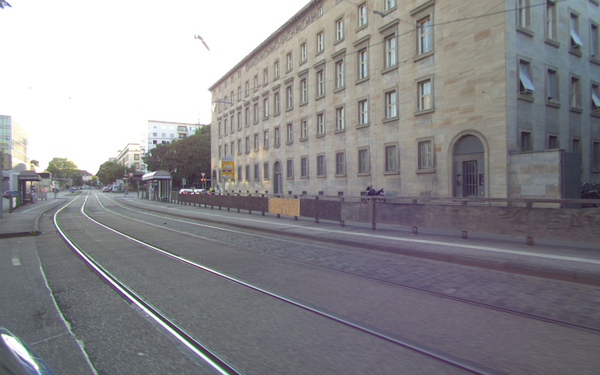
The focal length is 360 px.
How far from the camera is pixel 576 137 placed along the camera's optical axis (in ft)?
78.7

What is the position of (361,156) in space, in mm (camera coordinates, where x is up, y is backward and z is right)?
(2628, -31047, 5378)

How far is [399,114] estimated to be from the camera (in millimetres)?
26897

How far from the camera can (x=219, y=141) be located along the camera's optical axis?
65.6 metres

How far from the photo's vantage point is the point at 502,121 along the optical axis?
65.5 feet

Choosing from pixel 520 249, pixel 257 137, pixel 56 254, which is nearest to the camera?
pixel 520 249

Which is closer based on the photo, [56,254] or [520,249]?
[520,249]

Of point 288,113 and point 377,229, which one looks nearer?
point 377,229

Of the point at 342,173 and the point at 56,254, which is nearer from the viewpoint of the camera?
the point at 56,254

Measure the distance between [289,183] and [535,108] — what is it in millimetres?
26537

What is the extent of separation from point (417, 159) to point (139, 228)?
61.6ft

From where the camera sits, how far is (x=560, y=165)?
1782 centimetres

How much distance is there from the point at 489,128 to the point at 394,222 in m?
14.1

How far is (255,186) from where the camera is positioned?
168 feet

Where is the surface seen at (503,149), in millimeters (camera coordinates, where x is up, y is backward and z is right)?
(2116, -19882, 11582)

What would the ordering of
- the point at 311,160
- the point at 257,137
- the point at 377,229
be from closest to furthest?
the point at 377,229, the point at 311,160, the point at 257,137

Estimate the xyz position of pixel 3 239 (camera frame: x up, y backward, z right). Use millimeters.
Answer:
(-1591, -11671, -9371)

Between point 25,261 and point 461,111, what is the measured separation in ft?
73.6

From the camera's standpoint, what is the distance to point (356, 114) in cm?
3129

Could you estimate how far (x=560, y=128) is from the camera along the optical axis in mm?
23005

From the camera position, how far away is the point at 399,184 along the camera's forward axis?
26.9 m

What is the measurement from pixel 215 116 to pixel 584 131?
5718 centimetres

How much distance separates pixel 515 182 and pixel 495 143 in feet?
7.90
